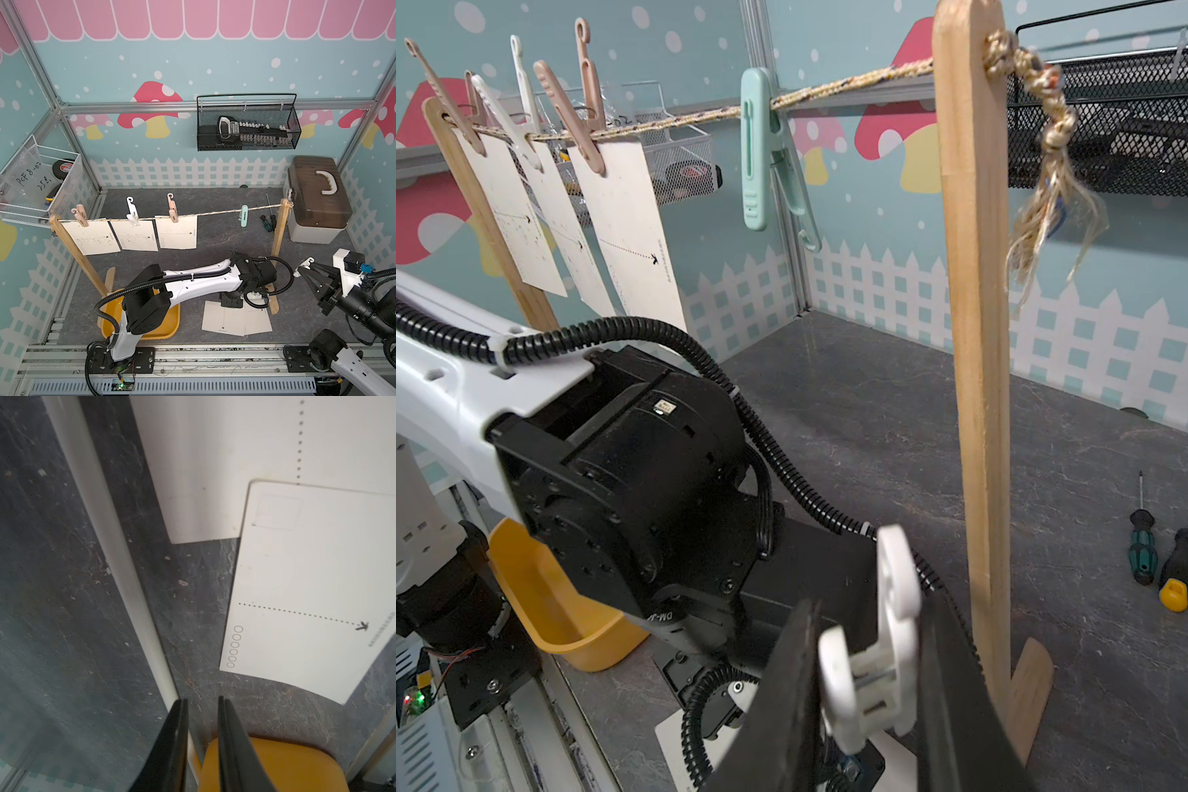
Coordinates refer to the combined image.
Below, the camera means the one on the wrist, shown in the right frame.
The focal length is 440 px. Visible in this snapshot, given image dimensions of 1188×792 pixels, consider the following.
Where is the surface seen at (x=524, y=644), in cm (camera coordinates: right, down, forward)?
(-27.4, 24.2, 52.4)

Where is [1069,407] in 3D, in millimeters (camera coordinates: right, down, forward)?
(441, 16, 641)

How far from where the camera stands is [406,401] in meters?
0.20

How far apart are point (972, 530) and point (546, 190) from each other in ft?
1.30

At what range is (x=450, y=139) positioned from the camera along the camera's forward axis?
47.0cm

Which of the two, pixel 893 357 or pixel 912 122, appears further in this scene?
pixel 893 357

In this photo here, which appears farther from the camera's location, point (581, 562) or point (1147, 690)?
point (1147, 690)

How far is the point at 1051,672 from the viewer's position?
376 mm

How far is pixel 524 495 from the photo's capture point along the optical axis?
0.602ft

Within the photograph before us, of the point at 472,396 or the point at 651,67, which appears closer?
the point at 472,396

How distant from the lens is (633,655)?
0.49 m

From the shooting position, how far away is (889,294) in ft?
3.04

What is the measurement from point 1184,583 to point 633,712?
1.794ft

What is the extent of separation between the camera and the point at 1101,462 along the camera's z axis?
54.5 centimetres

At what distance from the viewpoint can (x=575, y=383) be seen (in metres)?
0.20

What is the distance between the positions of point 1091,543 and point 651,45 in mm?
953

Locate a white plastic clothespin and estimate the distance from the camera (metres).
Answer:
[898, 583], 0.082 metres

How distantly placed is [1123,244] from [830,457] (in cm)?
50.9
